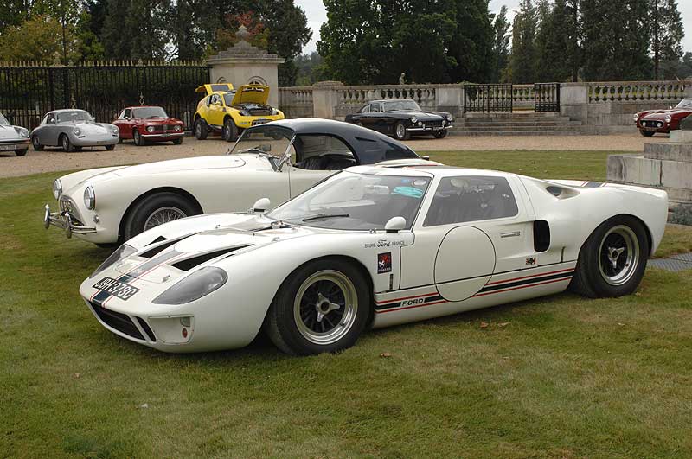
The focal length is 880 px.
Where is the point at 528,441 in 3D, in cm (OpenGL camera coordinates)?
(87, -101, -418)

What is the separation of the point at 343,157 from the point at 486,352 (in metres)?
4.24

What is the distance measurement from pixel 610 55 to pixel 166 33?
3509cm

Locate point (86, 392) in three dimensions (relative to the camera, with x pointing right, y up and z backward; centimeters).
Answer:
(-144, -91, -488)

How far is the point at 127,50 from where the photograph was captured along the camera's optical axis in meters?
69.4

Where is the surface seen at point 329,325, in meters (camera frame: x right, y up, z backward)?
(-0.10, -0.61, -5.59)

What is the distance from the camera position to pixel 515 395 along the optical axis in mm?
4785

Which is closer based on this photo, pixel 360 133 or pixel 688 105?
pixel 360 133

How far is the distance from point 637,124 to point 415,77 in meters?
31.2

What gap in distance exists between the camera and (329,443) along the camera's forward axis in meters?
4.16

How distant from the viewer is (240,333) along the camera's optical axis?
17.3ft

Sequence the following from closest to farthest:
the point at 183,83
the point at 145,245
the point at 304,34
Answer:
the point at 145,245, the point at 183,83, the point at 304,34

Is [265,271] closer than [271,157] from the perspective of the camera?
Yes

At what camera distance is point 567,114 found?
3453 centimetres

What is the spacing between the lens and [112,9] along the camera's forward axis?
6956 centimetres

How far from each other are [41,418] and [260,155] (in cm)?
538

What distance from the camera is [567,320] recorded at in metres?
6.30

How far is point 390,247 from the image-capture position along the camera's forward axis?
578 centimetres

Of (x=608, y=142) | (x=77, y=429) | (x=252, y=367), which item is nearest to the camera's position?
(x=77, y=429)

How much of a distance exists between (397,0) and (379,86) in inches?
972

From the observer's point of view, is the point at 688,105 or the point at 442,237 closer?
the point at 442,237

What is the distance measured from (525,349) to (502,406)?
1059 mm

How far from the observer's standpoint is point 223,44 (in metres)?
64.3
